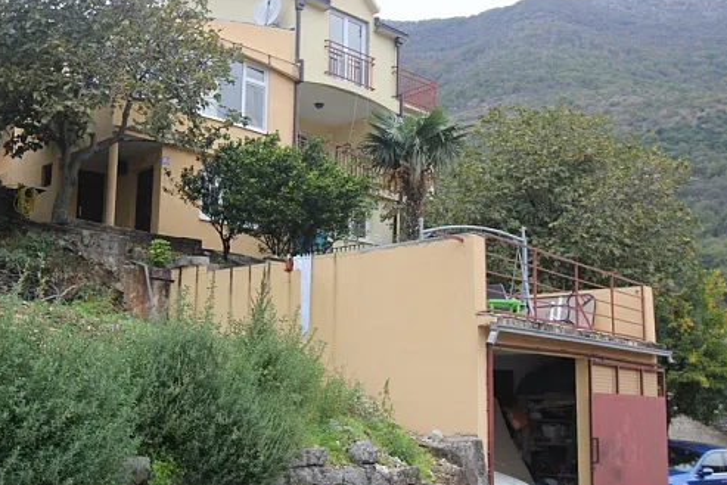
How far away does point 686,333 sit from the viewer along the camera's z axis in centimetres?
2060

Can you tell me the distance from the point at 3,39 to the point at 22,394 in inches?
428

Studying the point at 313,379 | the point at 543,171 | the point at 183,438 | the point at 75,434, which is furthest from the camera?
the point at 543,171

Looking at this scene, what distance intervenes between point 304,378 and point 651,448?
27.4 feet

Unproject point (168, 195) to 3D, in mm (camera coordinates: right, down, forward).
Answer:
(-4553, -1103, 19185)

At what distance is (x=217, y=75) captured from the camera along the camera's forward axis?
1622 centimetres

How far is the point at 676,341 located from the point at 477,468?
12.7 metres

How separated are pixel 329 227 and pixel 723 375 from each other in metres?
10.5

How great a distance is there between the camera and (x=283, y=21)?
23.1 m

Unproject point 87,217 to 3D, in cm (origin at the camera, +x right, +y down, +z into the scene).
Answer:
(-731, -66, 2164)

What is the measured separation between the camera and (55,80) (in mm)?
13878

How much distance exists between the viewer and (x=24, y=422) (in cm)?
523

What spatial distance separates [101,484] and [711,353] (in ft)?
60.6

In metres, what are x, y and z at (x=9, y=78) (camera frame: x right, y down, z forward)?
(-6.01, -2.78, 13.75)

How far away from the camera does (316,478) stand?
24.8 feet

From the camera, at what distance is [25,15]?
14.4m

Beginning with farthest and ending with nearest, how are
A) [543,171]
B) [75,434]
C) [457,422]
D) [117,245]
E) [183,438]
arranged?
[543,171], [117,245], [457,422], [183,438], [75,434]

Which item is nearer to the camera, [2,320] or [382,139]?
[2,320]

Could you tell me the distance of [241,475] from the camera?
661cm

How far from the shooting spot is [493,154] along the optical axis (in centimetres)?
2023

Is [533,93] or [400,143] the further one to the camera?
[533,93]

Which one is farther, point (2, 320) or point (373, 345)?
point (373, 345)

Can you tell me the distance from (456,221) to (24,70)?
10.2 meters
